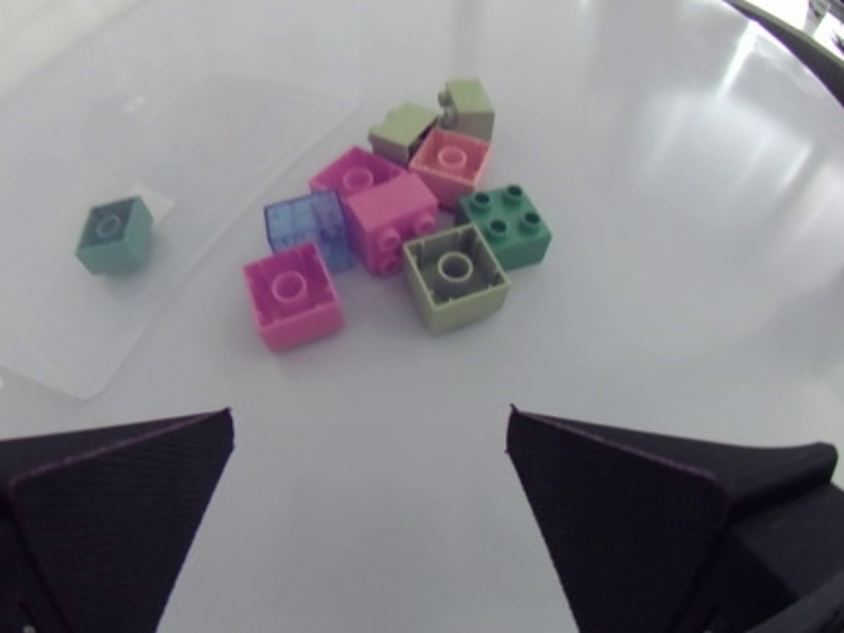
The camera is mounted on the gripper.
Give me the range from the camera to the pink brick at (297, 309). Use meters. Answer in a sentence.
The pink brick at (297, 309) has a depth from the camera of 0.165 m.
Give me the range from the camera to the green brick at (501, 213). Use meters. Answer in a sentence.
The green brick at (501, 213) has a depth from the camera of 0.179 m.
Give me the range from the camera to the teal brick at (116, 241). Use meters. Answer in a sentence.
The teal brick at (116, 241) has a depth from the camera of 0.188 m.
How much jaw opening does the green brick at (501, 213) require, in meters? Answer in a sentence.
The green brick at (501, 213) is approximately 0.041 m in width.
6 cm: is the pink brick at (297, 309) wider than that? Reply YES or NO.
NO
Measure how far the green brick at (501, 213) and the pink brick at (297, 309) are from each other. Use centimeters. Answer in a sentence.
The distance from the green brick at (501, 213) to the pink brick at (297, 309) is 9.3 cm.
